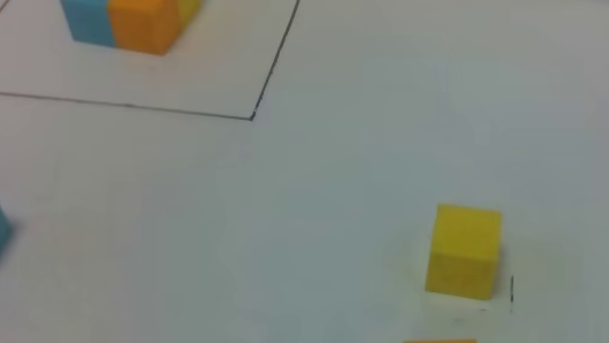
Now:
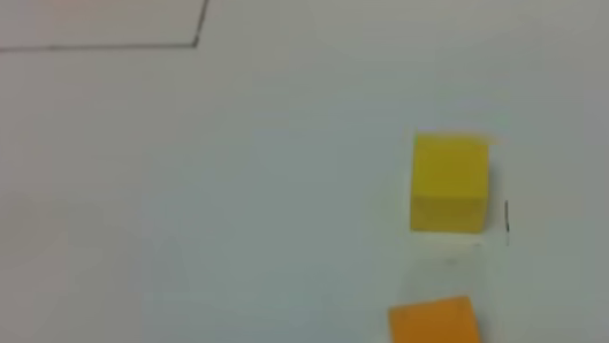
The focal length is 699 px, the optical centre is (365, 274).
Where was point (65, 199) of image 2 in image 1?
[118, 227]
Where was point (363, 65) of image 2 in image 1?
[396, 153]
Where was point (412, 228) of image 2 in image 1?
[426, 288]
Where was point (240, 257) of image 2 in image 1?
[269, 293]
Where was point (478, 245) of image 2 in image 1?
[485, 310]
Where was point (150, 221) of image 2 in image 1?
[192, 254]
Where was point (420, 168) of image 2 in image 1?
[441, 232]
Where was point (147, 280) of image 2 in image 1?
[183, 302]
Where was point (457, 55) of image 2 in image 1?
[478, 156]
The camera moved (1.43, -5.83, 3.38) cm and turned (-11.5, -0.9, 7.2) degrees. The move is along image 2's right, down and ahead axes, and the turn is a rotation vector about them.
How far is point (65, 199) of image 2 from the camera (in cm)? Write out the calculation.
Same point in image 1: (118, 227)
Lens distortion: small
Corrected for the turn = (118, 227) rotated by (11.5, 0.9, -7.2) degrees = (110, 115)
Parallax in y = 115 − 199 = -84 px
Pixels from centre = 115 − 274 = -159 px
Depth = (focal length × move down − pixels from centre × move ahead) / parallax = (699 × (-5.83) − (-159) × 3.38) / (-84) = (-4075.17 − (-537.42)) / (-84) = -3537.75 / (-84) = 42.1 cm
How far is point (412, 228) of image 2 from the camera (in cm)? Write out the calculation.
Same point in image 1: (426, 288)
Lens distortion: small
Corrected for the turn = (426, 288) rotated by (11.5, 0.9, -7.2) degrees = (431, 138)
Parallax in y = 138 − 228 = -90 px
Pixels from centre = 138 − 274 = -136 px
Depth = (focal length × move down − pixels from centre × move ahead) / parallax = (699 × (-5.83) − (-136) × 3.38) / (-90) = (-4075.17 − (-459.68)) / (-90) = -3615.49 / (-90) = 40.2 cm
